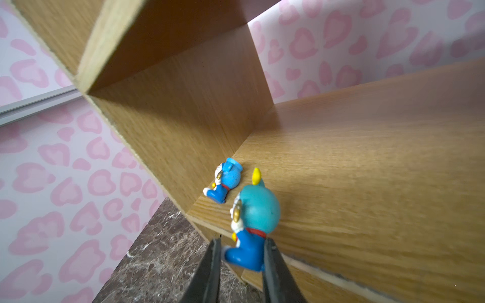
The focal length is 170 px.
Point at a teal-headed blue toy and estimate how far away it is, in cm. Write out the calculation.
Pixel: (256, 210)
Opposite edges: (239, 265), (264, 185)
Size in pixels = sqrt((264 - 239)^2 + (265 - 185)^2) = 84 px
Actual size ≈ 4.8 cm
Distance = focal length * actual size / size in pixels = 170 * 4.8 / 84 = 9.7 cm
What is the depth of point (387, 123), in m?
0.17
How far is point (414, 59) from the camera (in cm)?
36.5
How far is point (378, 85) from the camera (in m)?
0.23
